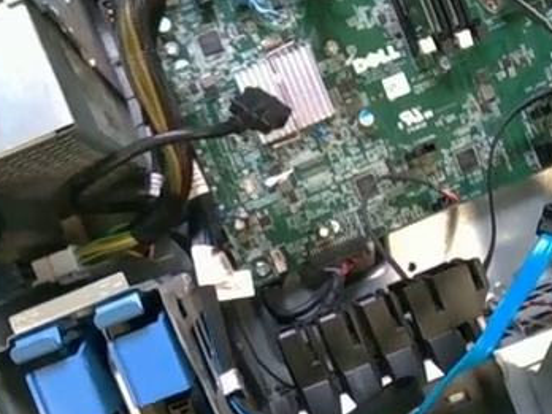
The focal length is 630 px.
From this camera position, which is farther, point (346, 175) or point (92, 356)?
point (346, 175)

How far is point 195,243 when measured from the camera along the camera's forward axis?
0.990 feet

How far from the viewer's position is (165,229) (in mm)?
293

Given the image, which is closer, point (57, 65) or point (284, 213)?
point (57, 65)

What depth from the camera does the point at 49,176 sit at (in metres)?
0.27

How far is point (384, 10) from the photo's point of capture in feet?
1.21

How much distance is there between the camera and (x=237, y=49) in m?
0.36

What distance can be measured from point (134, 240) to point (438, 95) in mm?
192

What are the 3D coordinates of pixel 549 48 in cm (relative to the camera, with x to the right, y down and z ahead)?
(15.5, -8.9, 37.1)

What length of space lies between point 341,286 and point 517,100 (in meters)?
0.15

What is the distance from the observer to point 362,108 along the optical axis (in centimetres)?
36.4

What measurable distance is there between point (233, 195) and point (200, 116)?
0.05m

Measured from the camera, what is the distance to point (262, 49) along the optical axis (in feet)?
1.19

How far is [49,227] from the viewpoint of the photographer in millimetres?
309

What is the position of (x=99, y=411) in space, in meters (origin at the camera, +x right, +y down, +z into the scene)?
(-0.064, 0.073, 0.215)

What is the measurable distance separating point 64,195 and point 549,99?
0.27 m

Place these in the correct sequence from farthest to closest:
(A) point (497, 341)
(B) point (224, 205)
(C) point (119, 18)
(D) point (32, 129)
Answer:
(B) point (224, 205) → (C) point (119, 18) → (A) point (497, 341) → (D) point (32, 129)

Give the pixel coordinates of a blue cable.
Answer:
(495, 322)
